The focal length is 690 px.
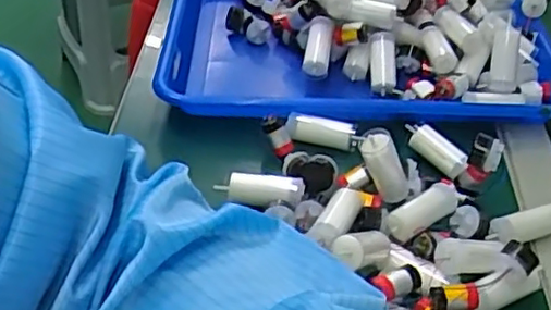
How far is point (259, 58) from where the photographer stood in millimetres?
621

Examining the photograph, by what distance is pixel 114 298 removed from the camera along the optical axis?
29.0cm

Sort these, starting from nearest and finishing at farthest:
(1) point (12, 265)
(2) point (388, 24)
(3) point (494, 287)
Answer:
(1) point (12, 265), (3) point (494, 287), (2) point (388, 24)

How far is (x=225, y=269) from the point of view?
0.30 m

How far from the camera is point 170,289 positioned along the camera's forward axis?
0.29 metres

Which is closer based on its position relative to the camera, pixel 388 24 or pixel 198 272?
pixel 198 272

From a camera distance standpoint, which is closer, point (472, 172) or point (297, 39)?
point (472, 172)

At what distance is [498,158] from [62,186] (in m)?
0.26

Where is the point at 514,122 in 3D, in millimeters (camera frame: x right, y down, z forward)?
(188, -26, 528)

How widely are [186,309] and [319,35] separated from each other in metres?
0.34

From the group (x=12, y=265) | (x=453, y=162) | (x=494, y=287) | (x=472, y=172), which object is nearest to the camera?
(x=12, y=265)

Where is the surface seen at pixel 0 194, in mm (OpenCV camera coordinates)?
(-100, 15, 265)

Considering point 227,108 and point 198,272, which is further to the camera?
point 227,108

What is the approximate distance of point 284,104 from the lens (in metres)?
0.52

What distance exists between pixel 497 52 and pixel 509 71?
0.03m

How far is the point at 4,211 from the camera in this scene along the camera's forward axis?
0.873 ft

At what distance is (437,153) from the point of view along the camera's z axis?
48.8 cm

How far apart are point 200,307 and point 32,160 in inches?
3.38

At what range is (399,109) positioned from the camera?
1.717 feet

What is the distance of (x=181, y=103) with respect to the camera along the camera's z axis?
52.5 cm

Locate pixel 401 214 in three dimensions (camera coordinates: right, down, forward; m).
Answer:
(0.079, 0.038, 0.428)

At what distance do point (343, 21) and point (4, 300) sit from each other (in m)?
0.36

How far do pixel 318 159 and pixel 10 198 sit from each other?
23.1 centimetres
